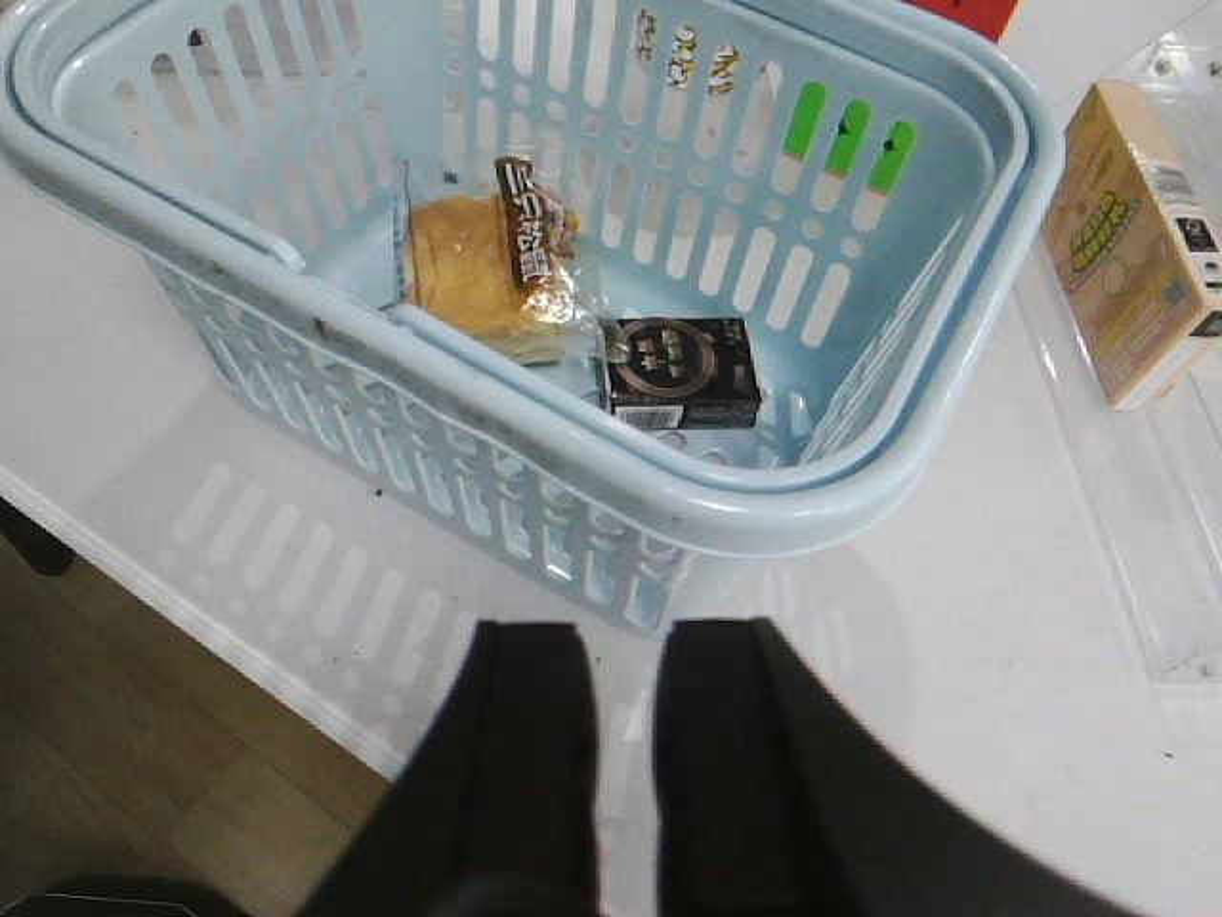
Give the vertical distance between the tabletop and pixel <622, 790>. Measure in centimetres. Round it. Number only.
0
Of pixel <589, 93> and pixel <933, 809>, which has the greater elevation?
pixel <933, 809>
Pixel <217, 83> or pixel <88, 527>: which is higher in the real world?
pixel <217, 83>
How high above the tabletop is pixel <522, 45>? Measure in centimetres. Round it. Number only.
11
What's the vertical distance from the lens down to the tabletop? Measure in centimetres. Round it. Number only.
38
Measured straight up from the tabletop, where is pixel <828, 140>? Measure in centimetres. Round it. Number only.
14
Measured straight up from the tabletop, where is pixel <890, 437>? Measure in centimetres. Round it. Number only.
18
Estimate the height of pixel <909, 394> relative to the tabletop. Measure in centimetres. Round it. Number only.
18
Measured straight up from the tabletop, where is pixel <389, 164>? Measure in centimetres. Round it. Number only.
4
